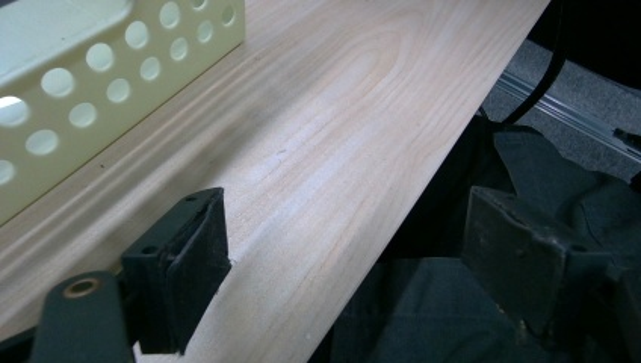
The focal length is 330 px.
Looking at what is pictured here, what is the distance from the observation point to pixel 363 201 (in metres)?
0.137

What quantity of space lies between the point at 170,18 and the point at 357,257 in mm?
113

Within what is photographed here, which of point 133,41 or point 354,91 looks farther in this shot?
point 354,91

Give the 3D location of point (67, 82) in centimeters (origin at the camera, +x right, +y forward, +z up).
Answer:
(-7.9, 10.1, 3.1)

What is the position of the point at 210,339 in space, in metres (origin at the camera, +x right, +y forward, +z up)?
(-0.036, 0.106, -0.051)

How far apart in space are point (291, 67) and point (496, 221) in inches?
5.00

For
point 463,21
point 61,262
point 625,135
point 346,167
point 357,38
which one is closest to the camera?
point 61,262

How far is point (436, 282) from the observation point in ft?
0.666

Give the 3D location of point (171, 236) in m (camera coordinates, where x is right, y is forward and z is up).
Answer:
(-0.031, 0.068, -0.011)

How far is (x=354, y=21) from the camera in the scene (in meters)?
0.195

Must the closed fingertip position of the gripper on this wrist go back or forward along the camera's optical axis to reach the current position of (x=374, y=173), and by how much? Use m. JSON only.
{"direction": "forward", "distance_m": 0.031}

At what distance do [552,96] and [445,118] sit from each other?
4.816ft

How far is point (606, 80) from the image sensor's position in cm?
139.3

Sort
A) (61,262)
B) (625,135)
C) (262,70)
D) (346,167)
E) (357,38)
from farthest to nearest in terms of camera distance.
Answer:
(625,135), (357,38), (262,70), (346,167), (61,262)

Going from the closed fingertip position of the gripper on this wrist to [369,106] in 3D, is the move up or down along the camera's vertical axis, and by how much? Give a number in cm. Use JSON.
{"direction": "up", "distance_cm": 4.5}

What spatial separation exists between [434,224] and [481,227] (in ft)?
0.509

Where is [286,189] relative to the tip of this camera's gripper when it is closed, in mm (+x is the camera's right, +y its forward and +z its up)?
(-24, 22, 4)

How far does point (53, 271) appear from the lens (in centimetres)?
10.9

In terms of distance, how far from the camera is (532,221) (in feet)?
0.239

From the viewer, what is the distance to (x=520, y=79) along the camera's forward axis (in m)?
1.324

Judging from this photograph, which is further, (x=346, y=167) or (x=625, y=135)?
(x=625, y=135)

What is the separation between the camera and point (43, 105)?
0.324 ft

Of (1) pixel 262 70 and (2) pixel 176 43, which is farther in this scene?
(1) pixel 262 70

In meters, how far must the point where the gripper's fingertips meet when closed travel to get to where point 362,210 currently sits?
0.023

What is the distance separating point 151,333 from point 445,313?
6.96 inches

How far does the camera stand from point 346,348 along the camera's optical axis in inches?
7.70

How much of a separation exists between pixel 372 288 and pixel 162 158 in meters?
0.147
